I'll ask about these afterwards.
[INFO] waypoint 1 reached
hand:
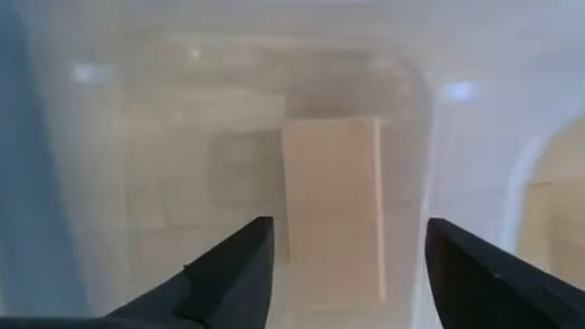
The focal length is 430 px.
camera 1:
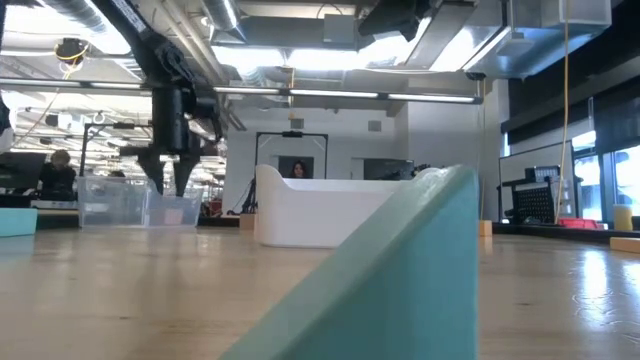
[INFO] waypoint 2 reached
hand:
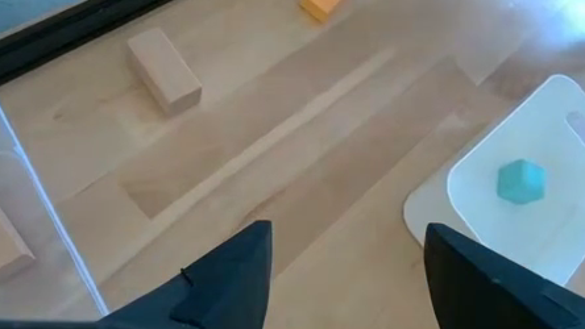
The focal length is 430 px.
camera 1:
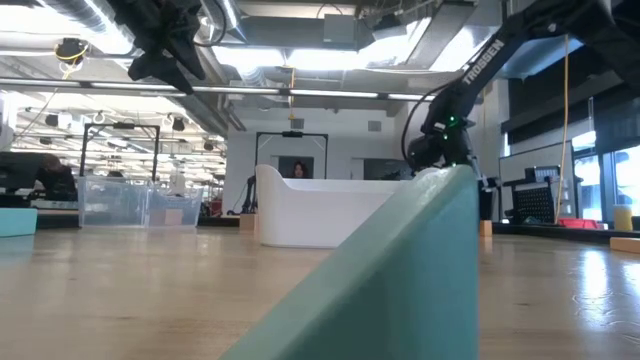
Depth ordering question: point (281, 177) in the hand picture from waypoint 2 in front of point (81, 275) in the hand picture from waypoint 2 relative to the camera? No
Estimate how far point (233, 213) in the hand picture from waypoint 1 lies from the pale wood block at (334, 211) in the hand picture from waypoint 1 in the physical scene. 1.9 inches
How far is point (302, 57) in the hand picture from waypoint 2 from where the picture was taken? 16.2 inches
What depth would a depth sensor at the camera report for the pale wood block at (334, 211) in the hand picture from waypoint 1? 5.9 inches
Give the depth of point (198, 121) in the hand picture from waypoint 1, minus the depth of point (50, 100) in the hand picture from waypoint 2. -6.2 inches
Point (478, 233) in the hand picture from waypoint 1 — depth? 6.9 inches
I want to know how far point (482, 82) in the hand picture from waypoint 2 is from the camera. 18.4 inches
